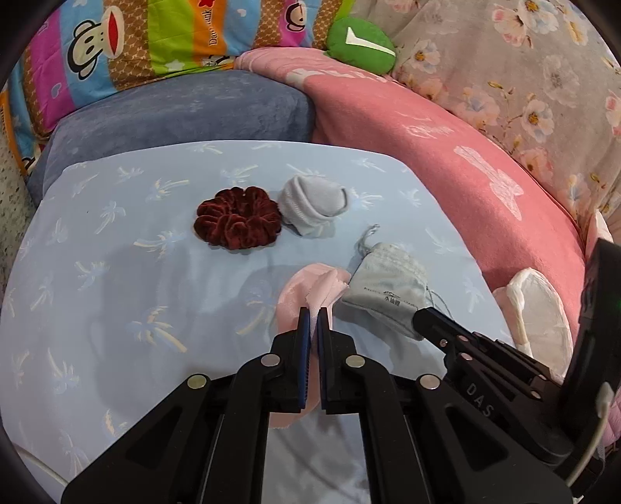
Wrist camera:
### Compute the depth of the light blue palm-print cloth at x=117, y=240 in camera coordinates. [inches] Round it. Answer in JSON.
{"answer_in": 7}

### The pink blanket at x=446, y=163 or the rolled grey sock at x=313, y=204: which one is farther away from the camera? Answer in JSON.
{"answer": "pink blanket"}

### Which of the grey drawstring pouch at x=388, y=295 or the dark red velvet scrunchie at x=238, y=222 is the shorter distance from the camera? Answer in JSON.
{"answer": "grey drawstring pouch"}

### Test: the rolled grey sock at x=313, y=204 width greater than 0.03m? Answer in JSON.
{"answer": true}

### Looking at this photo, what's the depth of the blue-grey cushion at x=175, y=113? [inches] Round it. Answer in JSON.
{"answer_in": 15}

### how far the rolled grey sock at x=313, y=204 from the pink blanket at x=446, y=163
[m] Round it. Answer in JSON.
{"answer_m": 0.34}

